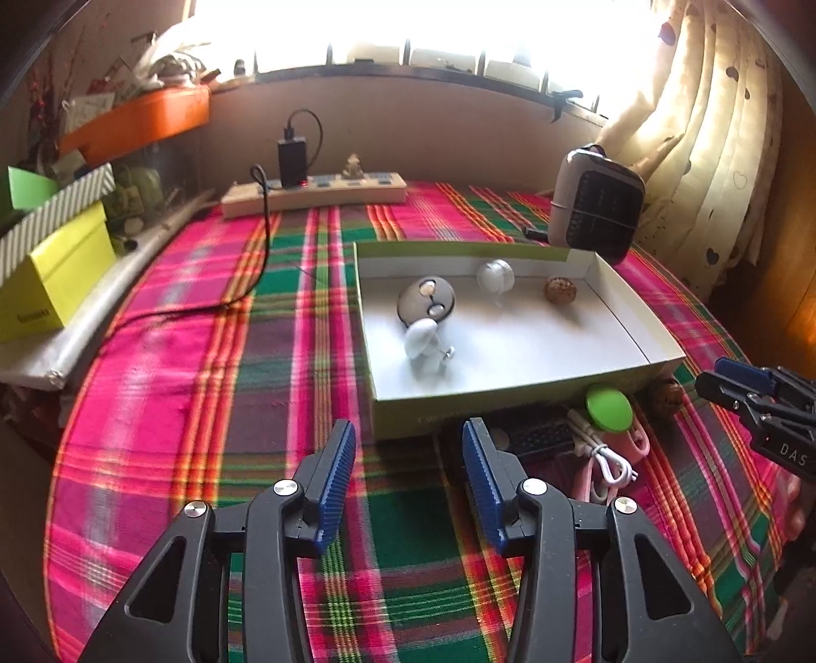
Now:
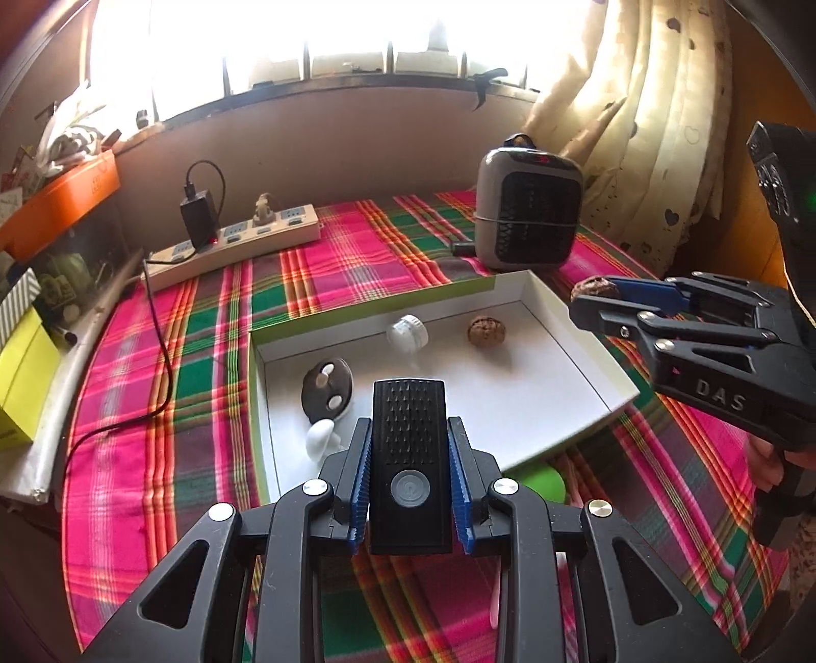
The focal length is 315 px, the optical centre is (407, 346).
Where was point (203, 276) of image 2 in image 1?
[287, 212]
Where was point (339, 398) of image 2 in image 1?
[441, 308]
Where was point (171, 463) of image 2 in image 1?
[240, 348]
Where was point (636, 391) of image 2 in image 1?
[678, 356]
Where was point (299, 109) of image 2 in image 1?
[394, 90]
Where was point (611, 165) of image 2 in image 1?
[664, 195]
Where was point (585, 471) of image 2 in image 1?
[641, 417]
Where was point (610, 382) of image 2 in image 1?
[657, 344]
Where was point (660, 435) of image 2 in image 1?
[698, 410]
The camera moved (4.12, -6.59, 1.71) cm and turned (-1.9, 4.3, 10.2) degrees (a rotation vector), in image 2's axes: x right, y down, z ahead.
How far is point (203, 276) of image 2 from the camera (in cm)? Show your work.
Same point in image 1: (287, 212)
Lens distortion: too large to triangulate
Depth ≈ 32.2 cm
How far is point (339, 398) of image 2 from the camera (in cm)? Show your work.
Same point in image 1: (441, 308)
Lens distortion: small
Without the rotation = (441, 308) rotated by (1.9, -4.3, -10.2) degrees = (409, 294)
Disparity in y = 294 - 398 = -104 px
Pixels from centre = 294 - 346 = -52 px
Depth = (focal length * move down - pixels from centre * move ahead) / disparity = (315 * (-6.59) - (-52) * 1.71) / (-104) = (-2075.85 - (-88.92)) / (-104) = -1986.93 / (-104) = 19.1 cm
